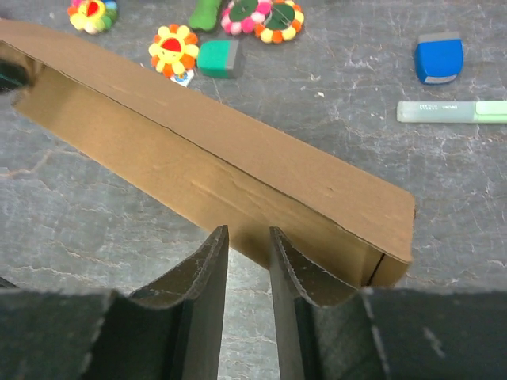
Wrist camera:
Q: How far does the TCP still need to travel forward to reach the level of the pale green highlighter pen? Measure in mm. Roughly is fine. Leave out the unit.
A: 183
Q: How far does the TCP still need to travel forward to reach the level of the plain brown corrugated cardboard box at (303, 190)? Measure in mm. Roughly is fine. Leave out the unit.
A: 6
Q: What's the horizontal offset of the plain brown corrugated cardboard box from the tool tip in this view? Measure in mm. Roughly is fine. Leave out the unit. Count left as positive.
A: -24
